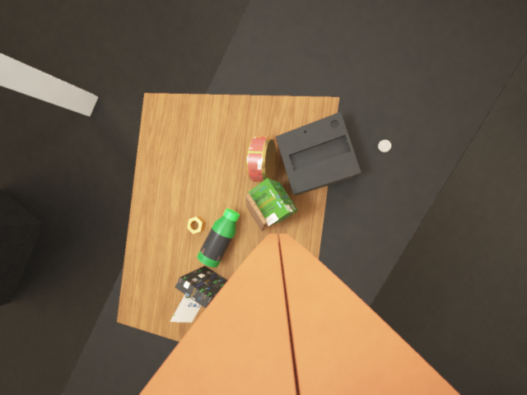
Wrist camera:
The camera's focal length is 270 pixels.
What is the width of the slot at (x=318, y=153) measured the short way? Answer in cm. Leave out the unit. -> 3.0
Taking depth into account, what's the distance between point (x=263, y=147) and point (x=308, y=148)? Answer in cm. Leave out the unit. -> 8.3
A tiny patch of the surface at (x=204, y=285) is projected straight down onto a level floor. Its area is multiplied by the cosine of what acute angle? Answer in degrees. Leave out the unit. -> 90
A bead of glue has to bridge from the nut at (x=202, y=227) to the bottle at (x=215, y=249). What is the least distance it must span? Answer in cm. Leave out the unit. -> 2.4
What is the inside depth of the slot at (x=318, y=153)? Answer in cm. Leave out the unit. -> 0.9
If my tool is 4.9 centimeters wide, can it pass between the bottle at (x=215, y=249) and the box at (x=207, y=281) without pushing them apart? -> no
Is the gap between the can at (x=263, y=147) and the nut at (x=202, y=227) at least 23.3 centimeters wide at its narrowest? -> no
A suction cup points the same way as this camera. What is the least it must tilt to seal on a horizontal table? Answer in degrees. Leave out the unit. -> 16
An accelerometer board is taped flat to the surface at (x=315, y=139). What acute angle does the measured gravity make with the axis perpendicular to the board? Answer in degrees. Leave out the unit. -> 1
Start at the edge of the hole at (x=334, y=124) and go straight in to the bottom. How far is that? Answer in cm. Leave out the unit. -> 0.4
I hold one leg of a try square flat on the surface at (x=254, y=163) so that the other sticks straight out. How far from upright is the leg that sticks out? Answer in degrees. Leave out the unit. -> 18
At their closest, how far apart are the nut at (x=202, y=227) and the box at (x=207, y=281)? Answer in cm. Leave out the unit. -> 7.2
